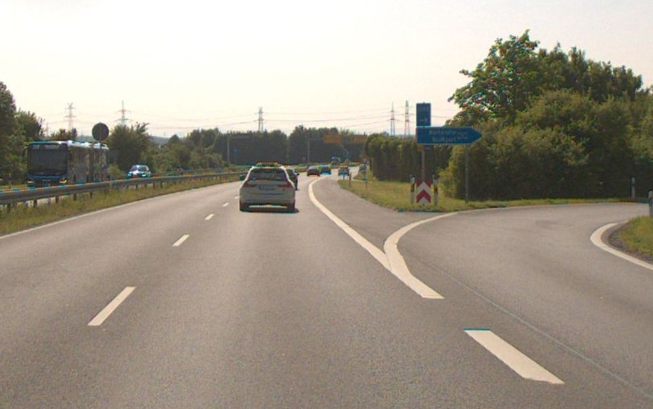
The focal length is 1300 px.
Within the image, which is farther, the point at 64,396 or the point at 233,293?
the point at 233,293

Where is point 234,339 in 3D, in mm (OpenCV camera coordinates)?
(-813, 1137, 11492)

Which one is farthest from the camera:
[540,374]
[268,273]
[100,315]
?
[268,273]

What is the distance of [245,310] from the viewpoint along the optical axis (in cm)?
1390

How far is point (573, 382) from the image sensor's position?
9427mm

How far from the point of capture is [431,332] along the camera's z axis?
12226 mm

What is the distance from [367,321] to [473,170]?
52.7m

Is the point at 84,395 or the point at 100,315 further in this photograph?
the point at 100,315

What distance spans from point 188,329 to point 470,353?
9.24 feet

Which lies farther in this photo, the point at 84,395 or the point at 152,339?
the point at 152,339

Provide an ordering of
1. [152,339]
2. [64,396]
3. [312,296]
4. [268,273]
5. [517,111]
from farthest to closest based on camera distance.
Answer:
[517,111], [268,273], [312,296], [152,339], [64,396]

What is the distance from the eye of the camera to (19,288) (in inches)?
627

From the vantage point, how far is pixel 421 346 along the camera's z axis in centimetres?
1116

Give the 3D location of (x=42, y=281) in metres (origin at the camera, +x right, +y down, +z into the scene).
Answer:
(-3.73, 0.96, 16.89)

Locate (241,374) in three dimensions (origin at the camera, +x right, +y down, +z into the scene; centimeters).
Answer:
(-63, 119, 955)

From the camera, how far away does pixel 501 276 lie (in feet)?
61.6

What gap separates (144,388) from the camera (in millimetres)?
8906

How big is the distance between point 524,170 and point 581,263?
4270 centimetres

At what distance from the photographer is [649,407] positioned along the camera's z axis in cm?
853

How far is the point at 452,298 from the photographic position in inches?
603

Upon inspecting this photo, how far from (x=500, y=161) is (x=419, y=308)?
50140 mm

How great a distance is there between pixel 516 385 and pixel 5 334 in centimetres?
486

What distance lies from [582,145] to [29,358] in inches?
2289
